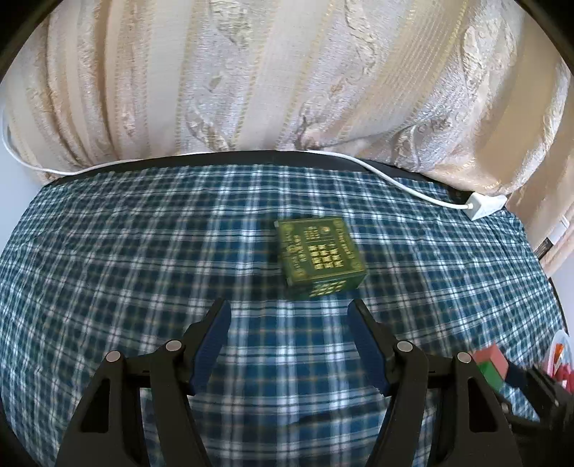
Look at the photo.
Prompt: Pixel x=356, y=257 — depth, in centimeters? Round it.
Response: 18 cm

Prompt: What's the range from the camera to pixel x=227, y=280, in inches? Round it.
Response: 8 in

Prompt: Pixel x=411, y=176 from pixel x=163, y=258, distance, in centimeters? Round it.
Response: 40 cm

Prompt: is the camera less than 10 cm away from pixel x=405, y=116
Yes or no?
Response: no

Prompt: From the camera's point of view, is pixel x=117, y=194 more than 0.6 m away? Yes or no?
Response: no

